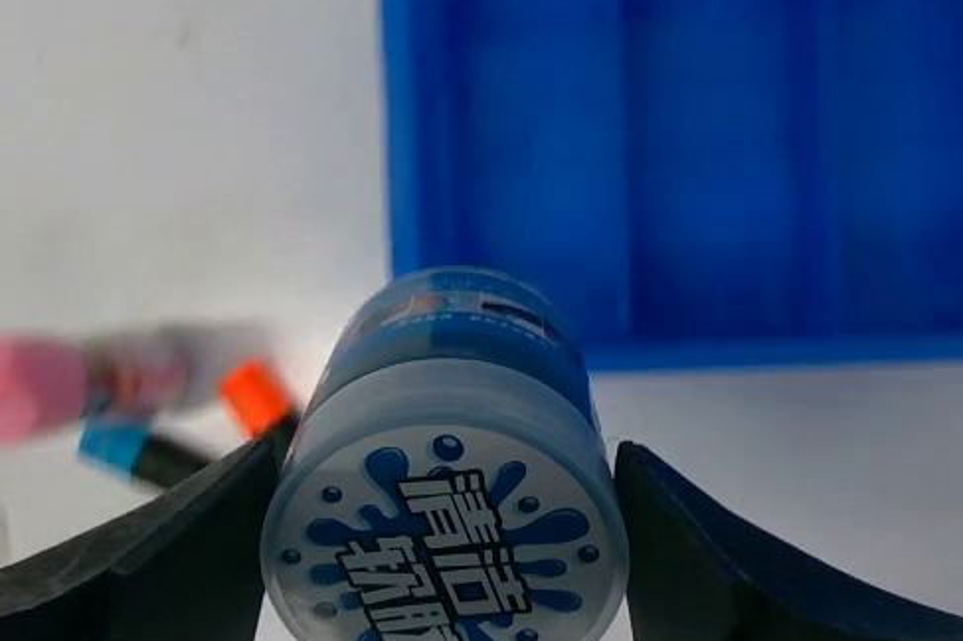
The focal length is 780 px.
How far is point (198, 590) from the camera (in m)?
0.10
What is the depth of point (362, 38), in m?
0.39
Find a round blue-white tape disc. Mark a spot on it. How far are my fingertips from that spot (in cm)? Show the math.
Where the fingertips would meet: pixel (445, 462), depth ≈ 14.9 cm
Round blue-white tape disc: pixel (443, 535), depth ≈ 12.7 cm
Ahead = object depth - fingertip depth = 12.7 - 14.9 = -2.2 cm
Right of the fingertips ≈ 0.1 cm
Down from the fingertips ≈ 0.9 cm
Straight-line distance = √(ahead² + right² + down²) = √((-2.2)² + 0.1² + 0.9²) = 2.4 cm
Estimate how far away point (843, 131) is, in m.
0.36
